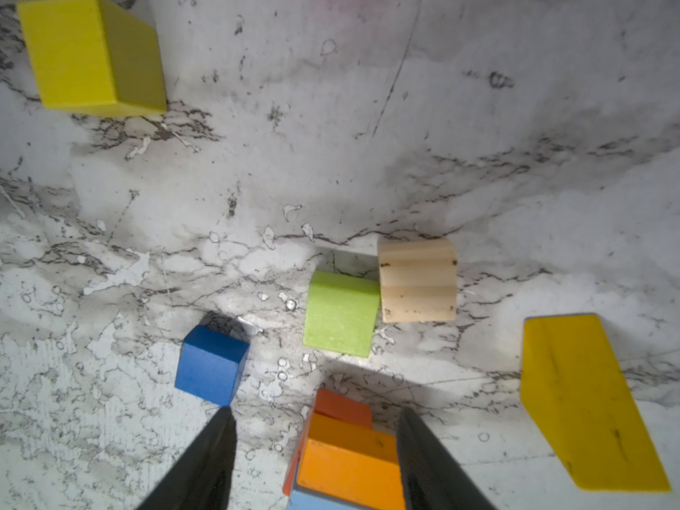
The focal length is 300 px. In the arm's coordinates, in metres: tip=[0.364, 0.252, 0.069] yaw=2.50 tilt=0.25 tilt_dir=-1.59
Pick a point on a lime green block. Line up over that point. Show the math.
Lime green block: pixel (343, 305)
Spot straight below the gripper: (327, 351)
Gap right in the image ≈ 0.006 m
Gap up in the image ≈ 0.022 m
Image right, in the arm's axes = (cos(yaw), sin(yaw)) = (cos(2.50), sin(2.50)) = (-0.801, 0.598)
Image up, in the arm's axes = (-sin(yaw), cos(yaw)) = (-0.598, -0.801)
Move = gap right × image right + gap up × image up = 0.006 × (-0.801, 0.598) + 0.022 × (-0.598, -0.801) = (-0.018, -0.014) m
Target = tip + move = (0.364, 0.252) + (-0.018, -0.014) = (0.346, 0.238) m
Distance to move = √((-0.018)² + (-0.014)²) = 0.023 m
Lined up already (within 0.02 m)? 0.023 ≥ 0.02, so no
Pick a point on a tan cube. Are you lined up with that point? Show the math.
Tan cube: pixel (416, 264)
Spot straight below the gripper: (327, 351)
Gap right in the image ≈ 0.035 m
Gap up in the image ≈ 0.040 m
Image right, in the arm's axes = (cos(yaw), sin(yaw)) = (cos(2.50), sin(2.50)) = (-0.801, 0.598)
Image up, in the arm's axes = (-sin(yaw), cos(yaw)) = (-0.598, -0.801)
Move = gap right × image right + gap up × image up = 0.035 × (-0.801, 0.598) + 0.040 × (-0.598, -0.801) = (-0.052, -0.011) m
Target = tip + move = (0.364, 0.252) + (-0.052, -0.011) = (0.312, 0.241) m
Distance to move = √((-0.052)² + (-0.011)²) = 0.053 m
Lined up (within 0.02 m)? 0.053 ≥ 0.02, so no
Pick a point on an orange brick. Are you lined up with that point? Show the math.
Orange brick: pixel (348, 460)
Spot straight below the gripper: (327, 351)
Gap right in the image ≈ 0.011 m
Gap up in the image ≈ -0.043 m
Image right, in the arm's axes = (cos(yaw), sin(yaw)) = (cos(2.50), sin(2.50)) = (-0.801, 0.598)
Image up, in the arm's axes = (-sin(yaw), cos(yaw)) = (-0.598, -0.801)
Move = gap right × image right + gap up × image up = 0.011 × (-0.801, 0.598) + (-0.043) × (-0.598, -0.801) = (0.017, 0.041) m
Target = tip + move = (0.364, 0.252) + (0.017, 0.041) = (0.381, 0.293) m
Distance to move = √(0.017² + 0.041²) = 0.044 m
Lined up (within 0.02 m)? 0.044 ≥ 0.02, so no
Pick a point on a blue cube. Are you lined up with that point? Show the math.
Blue cube: pixel (212, 357)
Spot straight below the gripper: (327, 351)
Gap right in the image ≈ -0.055 m
Gap up in the image ≈ -0.008 m
Image right, in the arm's axes = (cos(yaw), sin(yaw)) = (cos(2.50), sin(2.50)) = (-0.801, 0.598)
Image up, in the arm's axes = (-sin(yaw), cos(yaw)) = (-0.598, -0.801)
Move = gap right × image right + gap up × image up = -0.055 × (-0.801, 0.598) + (-0.008) × (-0.598, -0.801) = (0.049, -0.026) m
Target = tip + move = (0.364, 0.252) + (0.049, -0.026) = (0.413, 0.226) m
Distance to move = √(0.049² + (-0.026)²) = 0.055 m
Lined up (within 0.02 m)? 0.055 ≥ 0.02, so no
